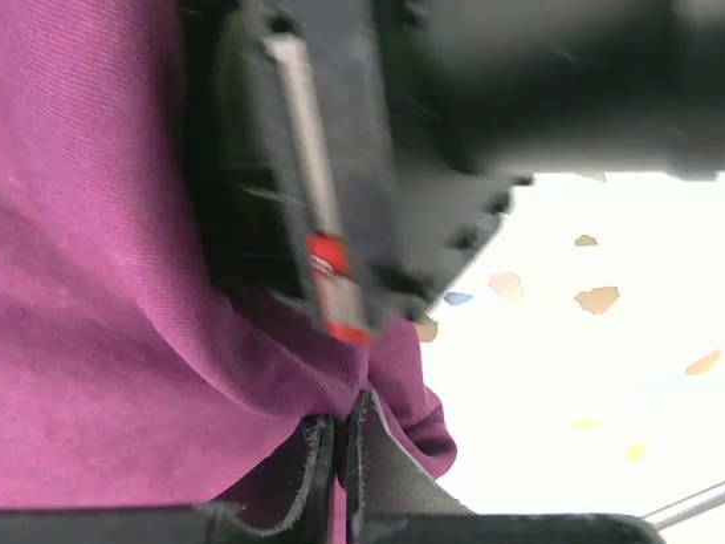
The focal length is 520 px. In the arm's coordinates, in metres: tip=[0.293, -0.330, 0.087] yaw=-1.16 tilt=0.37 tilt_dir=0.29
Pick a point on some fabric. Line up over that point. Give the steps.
Fabric: pixel (109, 381)
Going straight down, the gripper lands at: (348, 291)
Error right in the picture ≈ -0.061 m
Error up in the picture ≈ 0.013 m, after correcting for the viewing angle (in raw pixels, the point is below the landing spot)
Picture right, in the arm's axes = (cos(yaw), sin(yaw)) = (cos(-1.16), sin(-1.16)) = (0.399, -0.917)
Picture up, in the arm's axes = (-sin(yaw), cos(yaw)) = (0.917, 0.399)
Move = error right × picture right + error up × picture up = -0.061 × (0.399, -0.917) + 0.013 × (0.917, 0.399) = (-0.012, 0.061) m
Goal = tip + move = (0.293, -0.330) + (-0.012, 0.061) = (0.281, -0.269) m
Length of the move = √((-0.012)² + 0.061²) = 0.062 m
Lined up before the move (within 0.02 m)? 0.062 ≥ 0.02, so no
